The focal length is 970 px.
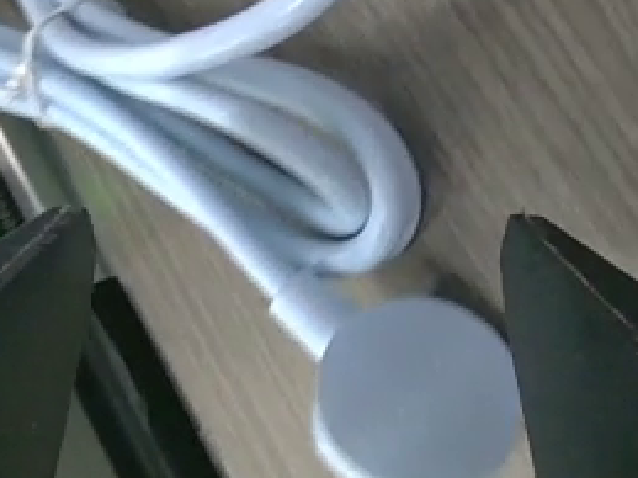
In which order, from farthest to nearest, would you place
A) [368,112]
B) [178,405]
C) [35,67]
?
[178,405]
[35,67]
[368,112]

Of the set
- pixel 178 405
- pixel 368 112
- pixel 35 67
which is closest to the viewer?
pixel 368 112

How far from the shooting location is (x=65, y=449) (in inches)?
10.94

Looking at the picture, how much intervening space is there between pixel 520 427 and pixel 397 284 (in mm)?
36

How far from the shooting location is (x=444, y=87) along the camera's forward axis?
0.172 metres

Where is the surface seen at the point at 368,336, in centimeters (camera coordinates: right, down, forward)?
(0.9, 1.7, 17.8)

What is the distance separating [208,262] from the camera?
0.233 m

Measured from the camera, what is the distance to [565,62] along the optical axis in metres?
0.155

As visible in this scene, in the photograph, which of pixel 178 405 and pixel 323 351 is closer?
pixel 323 351

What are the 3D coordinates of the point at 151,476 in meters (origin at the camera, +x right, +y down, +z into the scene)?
(-0.046, 0.064, 0.271)

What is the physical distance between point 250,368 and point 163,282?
1.30 inches

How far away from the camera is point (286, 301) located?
181 mm

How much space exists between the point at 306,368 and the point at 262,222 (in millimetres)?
44

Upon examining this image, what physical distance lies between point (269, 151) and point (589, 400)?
0.294 feet

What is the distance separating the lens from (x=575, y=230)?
164 mm

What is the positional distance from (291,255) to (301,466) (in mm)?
66

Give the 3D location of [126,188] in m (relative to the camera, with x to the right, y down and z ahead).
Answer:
(-0.049, -0.013, 0.247)

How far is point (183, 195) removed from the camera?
19.2 cm

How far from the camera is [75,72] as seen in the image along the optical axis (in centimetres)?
20.1

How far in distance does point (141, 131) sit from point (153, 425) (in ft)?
0.340

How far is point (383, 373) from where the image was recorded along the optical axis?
174 millimetres

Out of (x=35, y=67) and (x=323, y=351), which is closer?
(x=323, y=351)
